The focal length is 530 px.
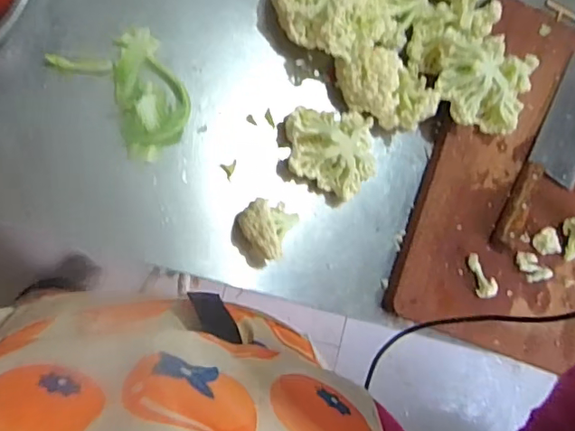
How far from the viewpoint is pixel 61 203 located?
632 millimetres

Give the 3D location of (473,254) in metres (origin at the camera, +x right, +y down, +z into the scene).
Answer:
(0.251, 0.053, 0.730)

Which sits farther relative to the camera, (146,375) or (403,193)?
(403,193)

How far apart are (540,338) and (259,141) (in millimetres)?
473

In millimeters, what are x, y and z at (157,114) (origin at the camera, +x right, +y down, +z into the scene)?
(-158, -123, 645)

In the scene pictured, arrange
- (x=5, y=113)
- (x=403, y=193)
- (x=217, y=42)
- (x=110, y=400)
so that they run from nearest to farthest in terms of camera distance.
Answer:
(x=110, y=400), (x=5, y=113), (x=217, y=42), (x=403, y=193)

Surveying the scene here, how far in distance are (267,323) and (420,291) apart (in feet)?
1.031

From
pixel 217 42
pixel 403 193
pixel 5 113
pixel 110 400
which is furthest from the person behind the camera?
pixel 403 193

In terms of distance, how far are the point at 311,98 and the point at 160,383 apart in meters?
0.515

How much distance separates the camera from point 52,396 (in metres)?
0.268

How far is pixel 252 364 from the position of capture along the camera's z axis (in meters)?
0.333

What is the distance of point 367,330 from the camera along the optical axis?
0.709 m

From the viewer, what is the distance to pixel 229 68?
0.685m

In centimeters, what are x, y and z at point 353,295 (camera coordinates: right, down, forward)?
(8.7, 10.7, 71.6)

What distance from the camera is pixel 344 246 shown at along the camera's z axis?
2.371 feet

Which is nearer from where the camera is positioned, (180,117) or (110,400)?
(110,400)

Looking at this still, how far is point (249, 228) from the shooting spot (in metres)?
0.640

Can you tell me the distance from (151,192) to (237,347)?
34.9 centimetres

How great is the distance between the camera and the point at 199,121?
2.216ft

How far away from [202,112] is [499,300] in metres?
0.473

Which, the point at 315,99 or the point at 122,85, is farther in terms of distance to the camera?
the point at 315,99

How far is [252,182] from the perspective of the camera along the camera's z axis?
2.275 ft

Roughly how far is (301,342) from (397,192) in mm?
345
